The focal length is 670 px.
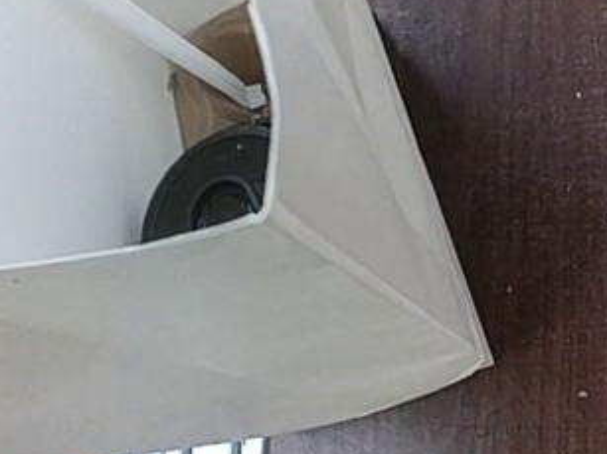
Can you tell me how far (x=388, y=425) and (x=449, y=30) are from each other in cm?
21.1

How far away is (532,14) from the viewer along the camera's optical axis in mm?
336

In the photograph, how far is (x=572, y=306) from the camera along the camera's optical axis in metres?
0.296

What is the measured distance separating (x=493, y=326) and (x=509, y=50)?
5.76 inches

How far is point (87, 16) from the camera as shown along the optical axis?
25.5cm

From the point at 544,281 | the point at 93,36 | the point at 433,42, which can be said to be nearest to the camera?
the point at 93,36

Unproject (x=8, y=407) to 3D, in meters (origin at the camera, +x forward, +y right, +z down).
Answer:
(0.104, -0.050, 0.030)

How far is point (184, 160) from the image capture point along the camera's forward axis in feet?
0.773

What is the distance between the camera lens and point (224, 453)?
33.7cm

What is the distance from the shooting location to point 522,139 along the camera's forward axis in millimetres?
323

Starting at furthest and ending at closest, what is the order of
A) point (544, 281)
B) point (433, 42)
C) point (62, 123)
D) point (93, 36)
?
point (433, 42) > point (544, 281) > point (93, 36) > point (62, 123)

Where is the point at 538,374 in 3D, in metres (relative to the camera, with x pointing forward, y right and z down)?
(0.294, 0.108, 0.069)

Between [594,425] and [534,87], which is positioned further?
[534,87]

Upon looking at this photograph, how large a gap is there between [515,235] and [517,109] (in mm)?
67

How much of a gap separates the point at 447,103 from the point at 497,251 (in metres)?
0.083

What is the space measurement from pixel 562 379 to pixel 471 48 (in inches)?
7.06

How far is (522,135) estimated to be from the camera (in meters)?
0.323

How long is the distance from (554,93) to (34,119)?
0.812 ft

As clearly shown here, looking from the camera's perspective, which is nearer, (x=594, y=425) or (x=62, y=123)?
(x=62, y=123)

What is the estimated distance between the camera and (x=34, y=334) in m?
0.085

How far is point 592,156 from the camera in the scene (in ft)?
1.011

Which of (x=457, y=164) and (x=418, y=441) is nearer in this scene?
(x=418, y=441)

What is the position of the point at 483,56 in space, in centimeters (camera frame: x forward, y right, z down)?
(34.0, 9.4, -9.1)
